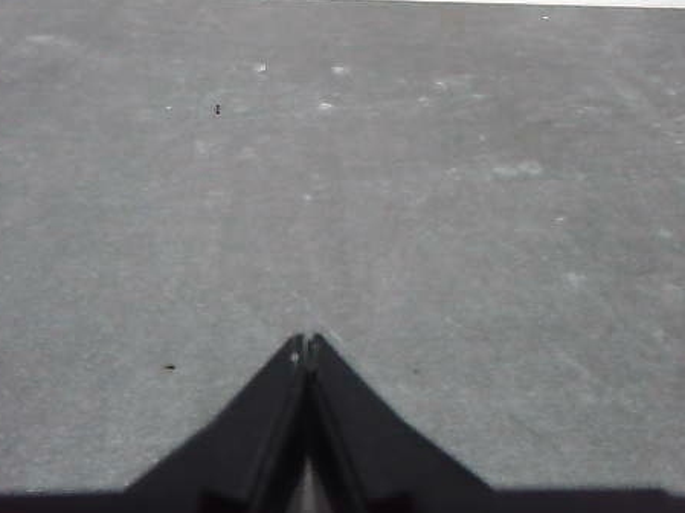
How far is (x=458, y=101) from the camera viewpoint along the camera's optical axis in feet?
1.65

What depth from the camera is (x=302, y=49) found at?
1.852 ft

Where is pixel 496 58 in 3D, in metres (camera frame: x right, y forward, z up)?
(0.128, 0.577, 0.165)

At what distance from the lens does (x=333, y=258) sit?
0.34 m

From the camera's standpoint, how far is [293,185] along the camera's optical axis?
393 millimetres

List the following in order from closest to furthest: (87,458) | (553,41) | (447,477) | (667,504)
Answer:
1. (667,504)
2. (447,477)
3. (87,458)
4. (553,41)

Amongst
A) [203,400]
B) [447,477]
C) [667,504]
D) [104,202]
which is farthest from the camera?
[104,202]

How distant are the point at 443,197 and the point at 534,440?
0.17 meters

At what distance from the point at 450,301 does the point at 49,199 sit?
0.704ft

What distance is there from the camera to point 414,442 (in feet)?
0.30

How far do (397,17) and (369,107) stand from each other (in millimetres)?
203

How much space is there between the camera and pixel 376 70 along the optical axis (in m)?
0.54

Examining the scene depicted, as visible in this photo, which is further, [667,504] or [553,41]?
[553,41]

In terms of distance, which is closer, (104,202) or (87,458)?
(87,458)

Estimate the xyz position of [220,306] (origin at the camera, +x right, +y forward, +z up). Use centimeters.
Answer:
(-5.4, 30.5, -2.2)

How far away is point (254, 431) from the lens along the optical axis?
0.309 feet

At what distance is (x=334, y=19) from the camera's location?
0.63 meters

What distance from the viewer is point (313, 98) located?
0.49 metres

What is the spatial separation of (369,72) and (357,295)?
269mm

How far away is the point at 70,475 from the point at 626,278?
0.26 m

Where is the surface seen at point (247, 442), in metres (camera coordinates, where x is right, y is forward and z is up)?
(-0.012, 0.091, -0.024)

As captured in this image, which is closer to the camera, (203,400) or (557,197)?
(203,400)

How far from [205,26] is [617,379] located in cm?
45.5
